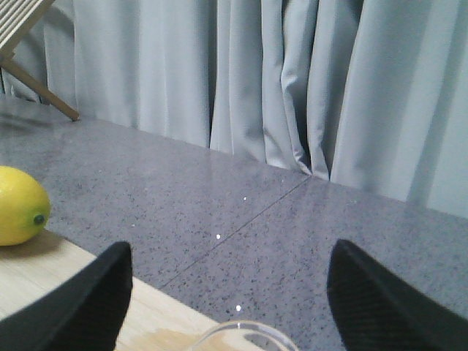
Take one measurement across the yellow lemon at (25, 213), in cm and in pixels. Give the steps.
Physical size ≈ 5.7 cm
Edges: (25, 172), (25, 241)
Apparent size = 241 - 172 = 69 px
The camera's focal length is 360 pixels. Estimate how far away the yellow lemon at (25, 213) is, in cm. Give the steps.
Depth = focal length * physical size / apparent size = 360 * 5.7 / 69 = 29.7 cm
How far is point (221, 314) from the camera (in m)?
0.272
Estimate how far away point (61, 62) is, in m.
0.813
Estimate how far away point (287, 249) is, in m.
0.359
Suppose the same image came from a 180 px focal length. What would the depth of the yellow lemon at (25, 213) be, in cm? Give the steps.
Depth = focal length * physical size / apparent size = 180 * 5.7 / 69 = 14.9 cm
